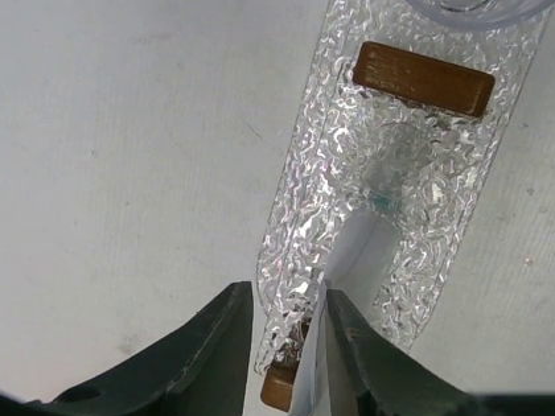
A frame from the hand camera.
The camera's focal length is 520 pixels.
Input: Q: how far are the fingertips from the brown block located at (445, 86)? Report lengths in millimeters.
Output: 125 millimeters
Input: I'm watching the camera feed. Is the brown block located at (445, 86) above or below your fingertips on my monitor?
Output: above
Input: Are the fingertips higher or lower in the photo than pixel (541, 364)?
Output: higher
